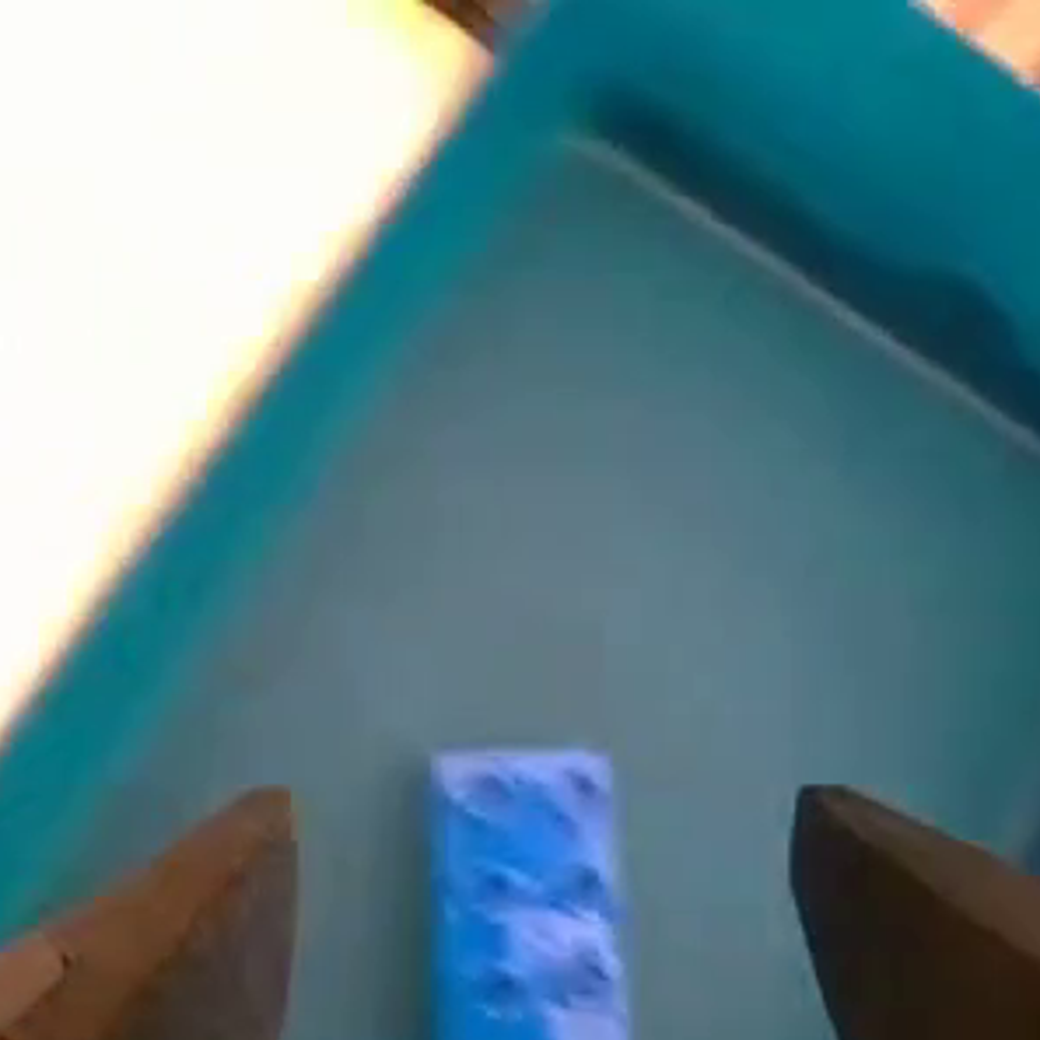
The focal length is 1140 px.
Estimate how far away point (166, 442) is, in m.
0.212
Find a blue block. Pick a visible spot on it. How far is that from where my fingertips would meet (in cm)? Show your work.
Where the fingertips would meet: pixel (543, 832), depth ≈ 10.9 cm
Blue block: pixel (530, 943), depth ≈ 18.6 cm
Forward = object depth - fingertip depth = 18.6 - 10.9 = 7.7 cm
Right of the fingertips ≈ 0.5 cm
Down from the fingertips ≈ 3.1 cm
Distance = sqrt(forward^2 + right^2 + down^2) = sqrt(7.7^2 + 0.5^2 + 3.1^2) = 8.3 cm
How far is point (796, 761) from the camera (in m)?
0.221
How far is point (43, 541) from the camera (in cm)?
20.3
